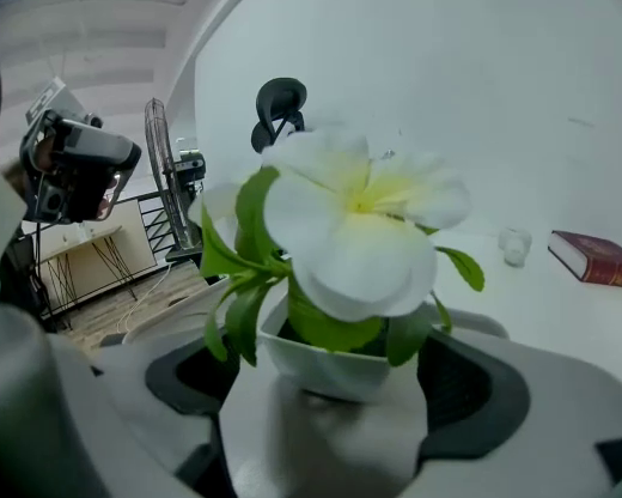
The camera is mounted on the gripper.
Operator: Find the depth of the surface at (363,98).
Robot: The surface at (363,98) sits about 16.0 in away.
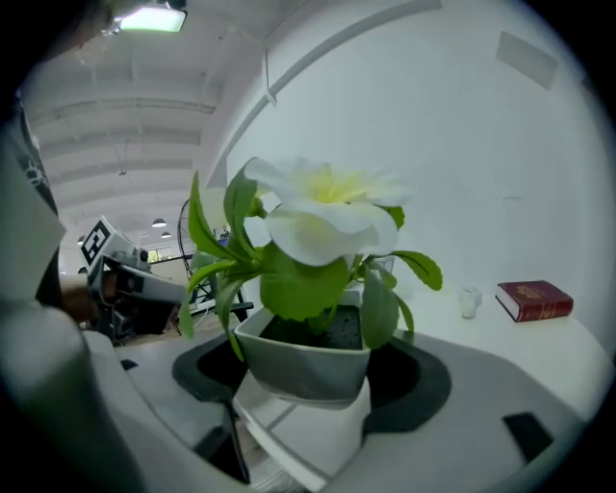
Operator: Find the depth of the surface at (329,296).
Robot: The surface at (329,296) sits about 2.6 in away.
